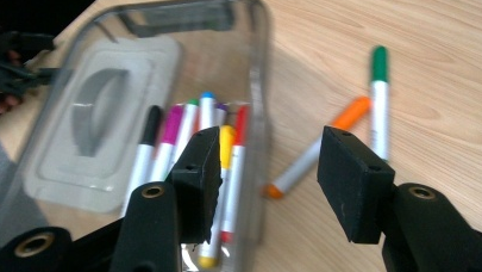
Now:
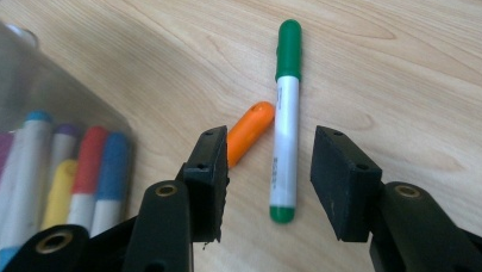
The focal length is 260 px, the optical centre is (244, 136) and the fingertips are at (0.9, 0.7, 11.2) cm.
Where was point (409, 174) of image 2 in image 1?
[466, 148]
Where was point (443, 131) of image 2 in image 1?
out of view
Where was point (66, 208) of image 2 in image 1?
[228, 153]
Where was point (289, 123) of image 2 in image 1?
[383, 110]
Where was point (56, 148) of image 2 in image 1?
[217, 117]
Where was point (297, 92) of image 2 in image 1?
[387, 92]
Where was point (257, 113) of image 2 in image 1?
[361, 103]
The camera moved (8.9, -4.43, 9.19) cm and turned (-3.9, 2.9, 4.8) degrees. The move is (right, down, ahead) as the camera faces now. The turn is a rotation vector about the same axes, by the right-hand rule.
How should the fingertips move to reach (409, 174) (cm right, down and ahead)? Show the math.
In image 1: (466, 148)
Lens distortion: small
Corrected for the turn = (466, 148) rotated by (3.9, -2.9, -4.8) degrees = (444, 113)
Parallax in y = 113 - 174 = -61 px
Pixels from centre = 113 - 136 = -23 px
Depth = (focal length * move down - pixels from centre * move ahead) / parallax = (260 * (-4.43) - (-23) * 9.19) / (-61) = (-1151.8 - (-211.37)) / (-61) = -940.43 / (-61) = 15.4 cm
Right of the camera = (x - centre x) * depth / focal length = (409 - 244) * 15.4 / 260 = 9.8 cm
Down from the camera = (y - centre y) * depth / focal length = (174 - 136) * 15.4 / 260 = 2.3 cm
From the fingertips = (right, down, depth) - fingertips = (9.8, 2.3, 15.4) - (0.9, 0.7, 11.2) = (8.9, 1.6, 4.2) cm
Between the fingers? no
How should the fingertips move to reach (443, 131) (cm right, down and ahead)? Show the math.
In image 1: out of view, so can't triangulate
Depth ~ 15.0 cm
Right of the camera = (x - centre x) * depth / focal length = (443 - 244) * 15.0 / 260 = 11.5 cm
Down from the camera = (y - centre y) * depth / focal length = (131 - 136) * 15.0 / 260 = -0.3 cm
From the fingertips = (right, down, depth) - fingertips = (11.5, -0.3, 15.0) - (0.9, 0.7, 11.2) = (10.6, -1.0, 3.8) cm
Between the fingers? no
